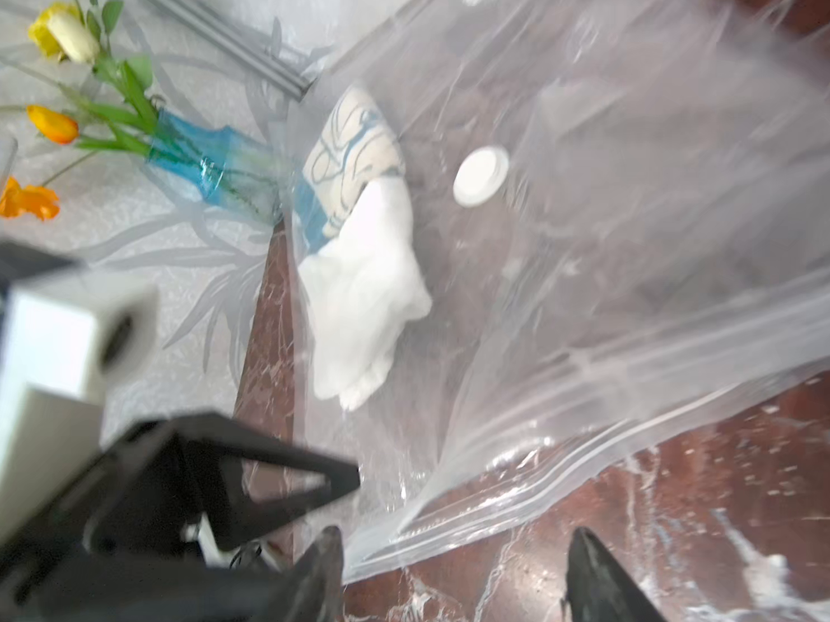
The remaining forward travel before the fingers are even with the cream-and-blue towel at <355, 154> is 17 inches.
In the left-right direction, the cream-and-blue towel at <355, 154> is displaced from the claw by 5 inches left.
Relative to where the jaws point in the wrist view, the cream-and-blue towel at <355, 154> is 2 inches up.
